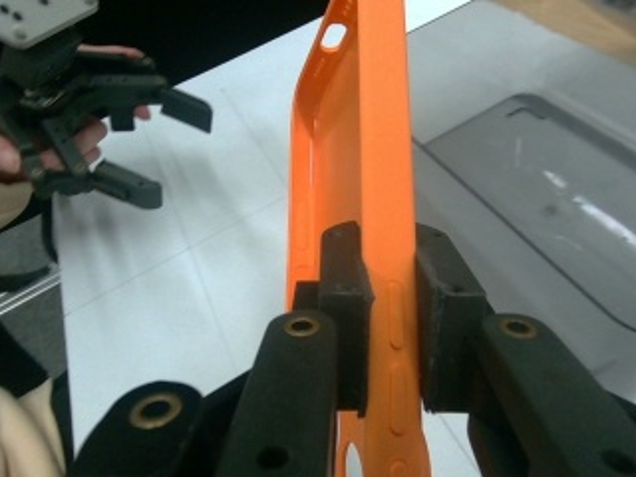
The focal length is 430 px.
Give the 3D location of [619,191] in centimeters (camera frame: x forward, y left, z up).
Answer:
(27.7, -20.2, 3.1)

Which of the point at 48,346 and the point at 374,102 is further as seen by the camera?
the point at 48,346

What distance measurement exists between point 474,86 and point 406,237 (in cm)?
34.1

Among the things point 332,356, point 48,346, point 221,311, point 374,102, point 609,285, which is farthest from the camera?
point 48,346

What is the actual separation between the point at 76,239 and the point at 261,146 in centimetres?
18.1

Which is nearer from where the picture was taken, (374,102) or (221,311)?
(374,102)

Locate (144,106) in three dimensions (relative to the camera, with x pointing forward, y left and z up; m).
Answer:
(0.328, 0.129, 0.099)

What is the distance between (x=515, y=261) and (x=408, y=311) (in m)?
0.210

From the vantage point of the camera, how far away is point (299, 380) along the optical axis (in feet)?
0.195

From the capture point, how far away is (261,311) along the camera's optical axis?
299 mm

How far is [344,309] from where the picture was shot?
0.254 ft

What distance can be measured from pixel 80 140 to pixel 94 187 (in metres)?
0.068

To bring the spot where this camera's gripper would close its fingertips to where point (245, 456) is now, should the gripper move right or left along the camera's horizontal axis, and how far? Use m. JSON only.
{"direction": "left", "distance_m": 0.023}

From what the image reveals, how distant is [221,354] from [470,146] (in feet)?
0.793

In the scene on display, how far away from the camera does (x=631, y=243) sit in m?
0.254

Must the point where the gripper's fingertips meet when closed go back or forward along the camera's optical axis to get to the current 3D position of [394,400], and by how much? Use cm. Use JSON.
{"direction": "back", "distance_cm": 3.0}

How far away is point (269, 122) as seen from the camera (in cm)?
42.3

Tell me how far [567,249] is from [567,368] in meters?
0.237

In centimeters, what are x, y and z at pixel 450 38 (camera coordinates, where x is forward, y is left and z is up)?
(43.1, -13.5, 20.4)

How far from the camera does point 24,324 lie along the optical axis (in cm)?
114.6

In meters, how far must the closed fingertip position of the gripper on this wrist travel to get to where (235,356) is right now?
0.197

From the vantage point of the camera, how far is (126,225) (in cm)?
38.3

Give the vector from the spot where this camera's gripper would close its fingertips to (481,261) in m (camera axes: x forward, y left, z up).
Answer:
(0.161, -0.091, -0.006)

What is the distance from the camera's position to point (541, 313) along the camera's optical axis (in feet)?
0.799

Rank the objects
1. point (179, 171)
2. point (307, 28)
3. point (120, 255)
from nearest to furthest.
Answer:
point (120, 255) → point (179, 171) → point (307, 28)

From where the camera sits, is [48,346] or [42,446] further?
[48,346]

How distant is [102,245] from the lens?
1.229 ft
